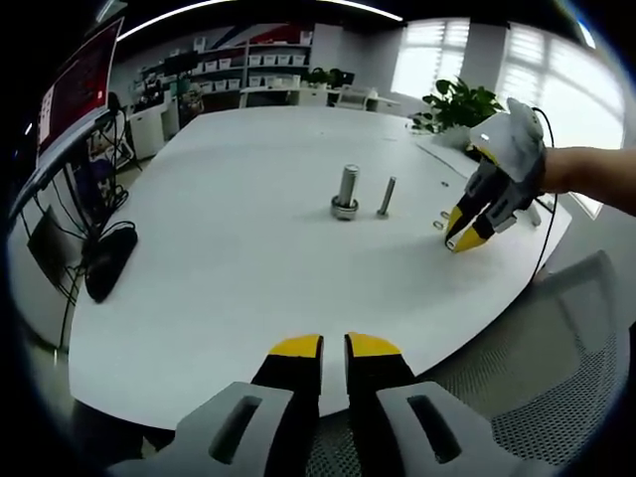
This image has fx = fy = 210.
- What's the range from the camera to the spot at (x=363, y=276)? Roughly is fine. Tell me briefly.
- The depth is 21 cm.
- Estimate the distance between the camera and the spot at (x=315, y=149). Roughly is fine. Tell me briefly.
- Somewhere near 45 cm.
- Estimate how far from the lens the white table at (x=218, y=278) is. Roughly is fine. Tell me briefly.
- Its depth is about 19 cm.
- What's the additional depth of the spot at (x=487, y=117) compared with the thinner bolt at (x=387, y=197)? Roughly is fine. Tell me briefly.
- 36 cm more distance.
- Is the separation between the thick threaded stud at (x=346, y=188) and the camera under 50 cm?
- Yes.
